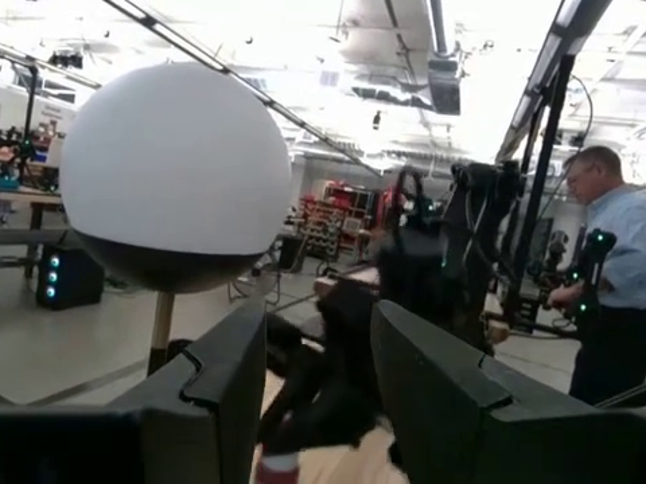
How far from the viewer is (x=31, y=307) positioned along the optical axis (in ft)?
10.949

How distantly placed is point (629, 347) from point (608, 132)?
3717 millimetres

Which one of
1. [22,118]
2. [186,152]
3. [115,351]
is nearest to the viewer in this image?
[186,152]

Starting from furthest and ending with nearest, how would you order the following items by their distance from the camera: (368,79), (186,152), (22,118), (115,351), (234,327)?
(368,79) → (22,118) → (115,351) → (186,152) → (234,327)

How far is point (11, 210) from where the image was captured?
11.478 feet

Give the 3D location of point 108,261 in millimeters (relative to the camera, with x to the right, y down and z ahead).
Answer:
(-167, 15, 325)

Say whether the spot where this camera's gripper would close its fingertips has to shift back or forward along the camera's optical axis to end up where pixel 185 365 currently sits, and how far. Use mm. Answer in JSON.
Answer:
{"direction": "back", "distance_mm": 41}

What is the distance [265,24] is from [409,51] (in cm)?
157.0

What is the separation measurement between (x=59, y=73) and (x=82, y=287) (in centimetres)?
275.5

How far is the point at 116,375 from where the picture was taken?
256.2cm

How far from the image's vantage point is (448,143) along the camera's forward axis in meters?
5.408

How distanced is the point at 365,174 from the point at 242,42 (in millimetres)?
2118

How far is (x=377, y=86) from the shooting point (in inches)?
207.60

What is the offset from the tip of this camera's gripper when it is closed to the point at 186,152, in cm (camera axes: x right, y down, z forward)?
(-10.1, -8.5, 20.1)

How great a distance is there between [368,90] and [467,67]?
47.02 inches

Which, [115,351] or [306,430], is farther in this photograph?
[115,351]

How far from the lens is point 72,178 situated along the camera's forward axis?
314 mm

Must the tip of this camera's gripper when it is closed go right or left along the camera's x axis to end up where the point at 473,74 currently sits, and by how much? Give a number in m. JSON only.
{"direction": "right", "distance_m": 1.549}

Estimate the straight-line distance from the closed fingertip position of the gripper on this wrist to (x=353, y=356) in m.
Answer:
0.257

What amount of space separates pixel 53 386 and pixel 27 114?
10.583 feet

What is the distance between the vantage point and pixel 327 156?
5.565 meters

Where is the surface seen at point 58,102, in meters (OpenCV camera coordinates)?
(-2.988, -1.576, 4.677)

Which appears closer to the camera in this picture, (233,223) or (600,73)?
(233,223)

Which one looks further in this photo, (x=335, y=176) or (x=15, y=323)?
(x=335, y=176)

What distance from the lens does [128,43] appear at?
195.24 inches

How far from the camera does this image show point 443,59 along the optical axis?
4.301m

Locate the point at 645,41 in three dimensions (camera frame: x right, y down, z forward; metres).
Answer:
(2.786, -1.748, 4.021)
